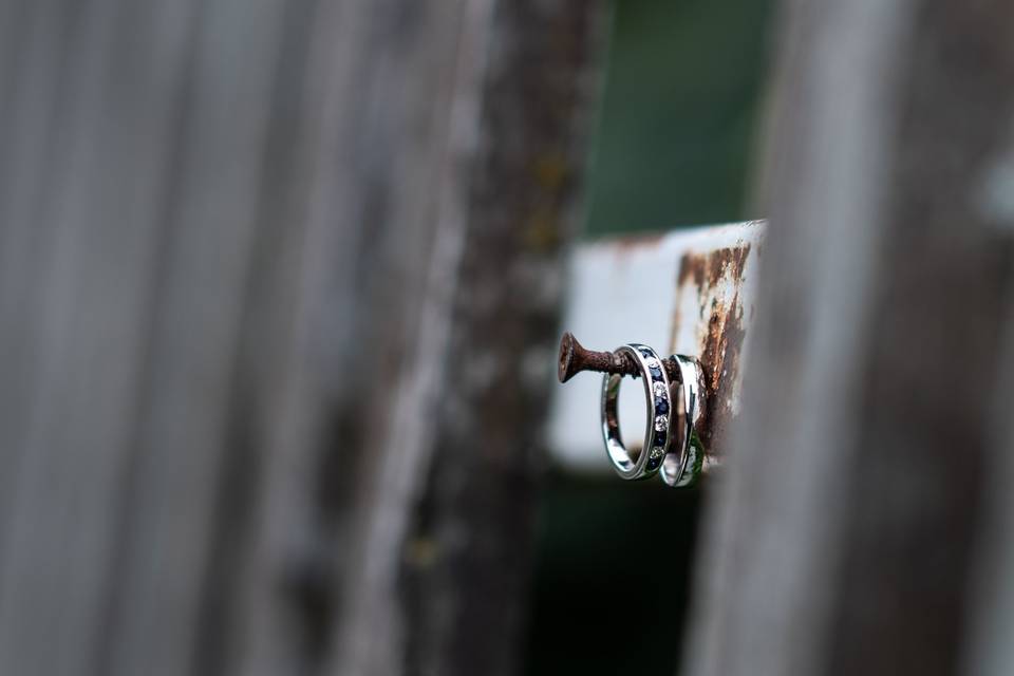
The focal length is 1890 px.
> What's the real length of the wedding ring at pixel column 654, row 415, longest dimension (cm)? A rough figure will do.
2
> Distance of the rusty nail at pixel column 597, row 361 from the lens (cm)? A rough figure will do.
29
